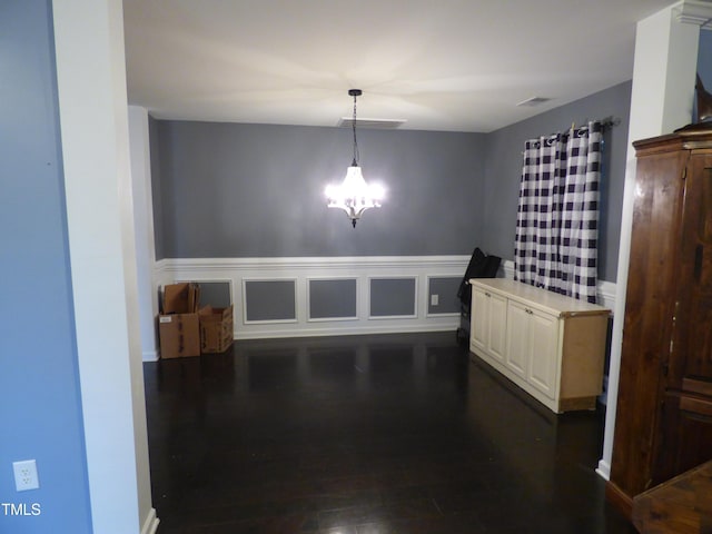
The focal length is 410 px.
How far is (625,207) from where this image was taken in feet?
7.37

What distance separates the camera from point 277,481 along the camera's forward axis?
7.66ft

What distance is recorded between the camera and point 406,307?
5.14 m

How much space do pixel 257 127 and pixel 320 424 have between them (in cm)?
328

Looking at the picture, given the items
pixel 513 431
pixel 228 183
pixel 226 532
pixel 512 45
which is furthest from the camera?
pixel 228 183

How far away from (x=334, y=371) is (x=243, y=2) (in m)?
3.01

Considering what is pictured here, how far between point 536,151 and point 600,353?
6.39 feet

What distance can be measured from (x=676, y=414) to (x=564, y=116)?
273 cm

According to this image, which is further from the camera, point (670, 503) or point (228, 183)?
point (228, 183)

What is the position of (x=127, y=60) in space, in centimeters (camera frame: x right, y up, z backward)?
(-147, 132, -266)

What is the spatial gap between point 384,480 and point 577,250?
2.38 m

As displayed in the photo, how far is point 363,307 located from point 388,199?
1.34 meters

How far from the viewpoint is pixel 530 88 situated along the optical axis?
3.26 meters

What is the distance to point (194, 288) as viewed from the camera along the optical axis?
4391 mm

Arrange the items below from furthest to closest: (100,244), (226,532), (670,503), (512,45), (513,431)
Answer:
1. (513,431)
2. (512,45)
3. (226,532)
4. (100,244)
5. (670,503)

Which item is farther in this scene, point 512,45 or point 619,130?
point 619,130

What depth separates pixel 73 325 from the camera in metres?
1.63

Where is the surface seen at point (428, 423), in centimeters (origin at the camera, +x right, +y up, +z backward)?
(53, -113, -300)

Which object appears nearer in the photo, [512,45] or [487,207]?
[512,45]

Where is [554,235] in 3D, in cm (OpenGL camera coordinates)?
(178, 28, -370)

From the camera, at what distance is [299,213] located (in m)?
4.82

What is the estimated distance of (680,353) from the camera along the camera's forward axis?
1.87m

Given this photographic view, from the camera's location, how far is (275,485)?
7.53ft
